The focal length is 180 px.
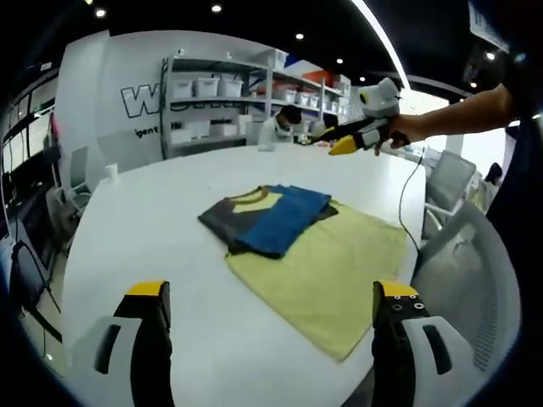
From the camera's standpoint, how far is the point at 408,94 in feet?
11.869

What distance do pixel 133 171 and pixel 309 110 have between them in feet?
12.044

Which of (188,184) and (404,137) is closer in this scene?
(404,137)

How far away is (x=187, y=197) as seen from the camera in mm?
496

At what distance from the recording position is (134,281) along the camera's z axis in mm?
211

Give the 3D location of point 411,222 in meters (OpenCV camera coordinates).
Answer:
(0.397, 0.058, 0.415)

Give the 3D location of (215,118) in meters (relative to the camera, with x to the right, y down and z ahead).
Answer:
(-0.974, -1.374, 2.587)

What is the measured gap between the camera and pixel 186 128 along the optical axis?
203.6cm

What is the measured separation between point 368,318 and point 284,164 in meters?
0.767

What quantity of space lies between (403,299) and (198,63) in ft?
8.772

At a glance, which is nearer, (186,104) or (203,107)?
(186,104)

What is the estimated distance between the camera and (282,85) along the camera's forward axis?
324.2 cm

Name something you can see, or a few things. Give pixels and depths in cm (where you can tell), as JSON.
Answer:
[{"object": "cup", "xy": [112, 171]}, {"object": "cable", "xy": [401, 198]}, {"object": "yellow template", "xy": [331, 267], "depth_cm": 28.2}, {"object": "white table", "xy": [153, 246], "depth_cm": 29.4}, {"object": "folded garment", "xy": [267, 218], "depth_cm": 40.7}, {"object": "mesh chair", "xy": [475, 254]}]

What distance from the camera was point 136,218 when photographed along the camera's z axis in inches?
14.64

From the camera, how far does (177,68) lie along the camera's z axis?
65.26 inches

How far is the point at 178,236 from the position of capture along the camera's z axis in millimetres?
333

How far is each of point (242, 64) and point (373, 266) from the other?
2.727 metres

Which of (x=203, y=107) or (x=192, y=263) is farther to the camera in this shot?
(x=203, y=107)
